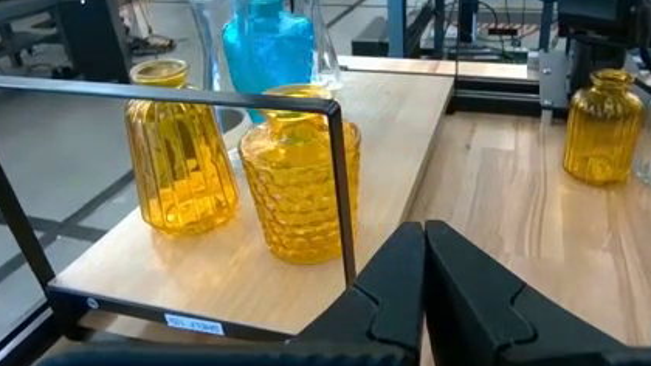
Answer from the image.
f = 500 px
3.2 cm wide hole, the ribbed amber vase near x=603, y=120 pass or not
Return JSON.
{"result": false}
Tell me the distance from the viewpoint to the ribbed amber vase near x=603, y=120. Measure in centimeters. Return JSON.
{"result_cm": 44.1}
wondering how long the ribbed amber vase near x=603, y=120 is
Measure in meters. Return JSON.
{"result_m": 0.103}
